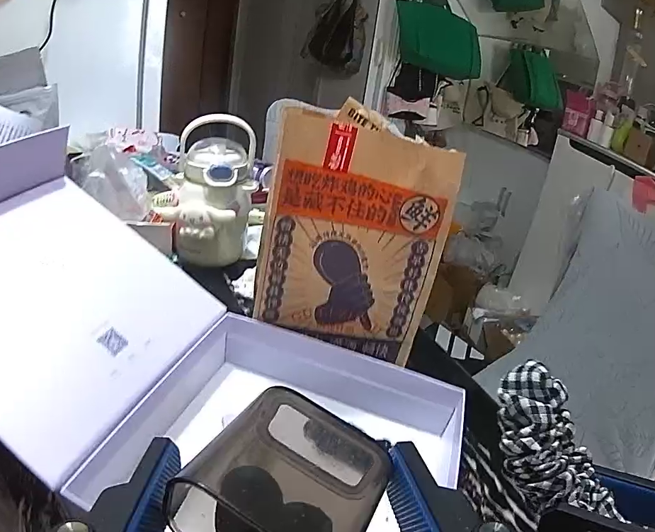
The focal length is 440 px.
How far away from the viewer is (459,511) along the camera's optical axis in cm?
7.9

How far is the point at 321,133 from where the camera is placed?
31.7 cm

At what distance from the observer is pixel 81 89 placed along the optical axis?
0.802 m

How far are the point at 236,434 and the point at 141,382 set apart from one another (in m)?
0.213

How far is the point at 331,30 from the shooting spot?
80.06 inches

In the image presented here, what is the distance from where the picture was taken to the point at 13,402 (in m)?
0.202

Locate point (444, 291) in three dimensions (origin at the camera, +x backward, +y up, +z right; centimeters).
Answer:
(-189.8, -10.2, 52.3)

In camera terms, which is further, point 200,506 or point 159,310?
point 159,310

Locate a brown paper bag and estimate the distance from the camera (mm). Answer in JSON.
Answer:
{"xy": [351, 259], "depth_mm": 365}

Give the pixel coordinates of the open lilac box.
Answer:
(450,414)

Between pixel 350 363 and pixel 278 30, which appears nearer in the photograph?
pixel 350 363

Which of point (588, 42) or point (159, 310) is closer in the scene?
point (159, 310)

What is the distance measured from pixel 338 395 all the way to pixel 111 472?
206mm

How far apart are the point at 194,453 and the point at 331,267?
0.188m

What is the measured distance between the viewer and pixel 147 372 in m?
0.281

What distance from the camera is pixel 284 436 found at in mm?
96

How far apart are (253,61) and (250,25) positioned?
344 mm

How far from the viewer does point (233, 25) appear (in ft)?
11.151

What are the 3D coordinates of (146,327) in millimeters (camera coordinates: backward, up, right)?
(-308, -45, -138)

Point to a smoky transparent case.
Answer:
(280, 500)
